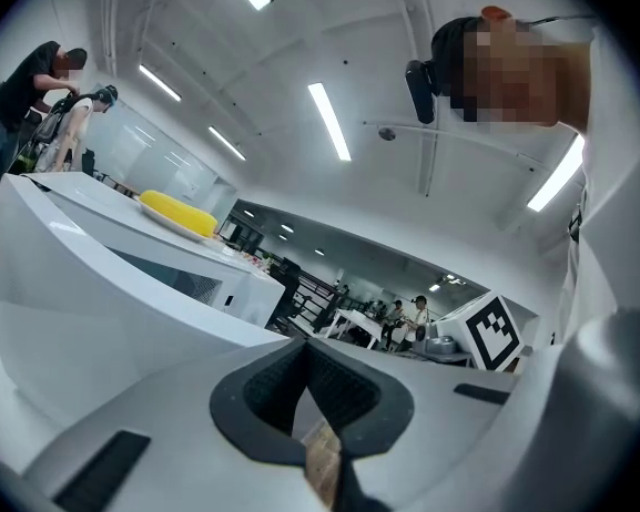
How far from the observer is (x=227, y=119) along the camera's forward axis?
3351 millimetres

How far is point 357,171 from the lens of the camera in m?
3.527

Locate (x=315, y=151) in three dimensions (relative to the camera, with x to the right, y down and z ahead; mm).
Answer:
(-70, -2481, 3589)

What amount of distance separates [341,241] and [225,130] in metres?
4.728

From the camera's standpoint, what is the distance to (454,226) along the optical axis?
2.652 metres

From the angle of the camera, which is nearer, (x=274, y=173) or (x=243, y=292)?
(x=243, y=292)

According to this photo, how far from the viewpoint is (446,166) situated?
7.138ft

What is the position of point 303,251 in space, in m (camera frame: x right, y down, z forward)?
(-0.514, -0.156, 5.150)

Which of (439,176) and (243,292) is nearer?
(243,292)

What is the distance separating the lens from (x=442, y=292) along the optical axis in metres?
4.755

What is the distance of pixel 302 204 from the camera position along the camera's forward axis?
3874mm

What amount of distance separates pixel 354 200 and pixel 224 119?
4118 millimetres

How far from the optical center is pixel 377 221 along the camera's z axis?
3181 millimetres

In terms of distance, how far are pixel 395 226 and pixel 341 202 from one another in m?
1.243

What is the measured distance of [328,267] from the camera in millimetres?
4917

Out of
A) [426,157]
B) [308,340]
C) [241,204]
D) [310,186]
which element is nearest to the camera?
[308,340]

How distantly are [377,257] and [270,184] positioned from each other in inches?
148.06

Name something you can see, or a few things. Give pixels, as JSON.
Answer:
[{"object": "door", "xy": [97, 320]}]
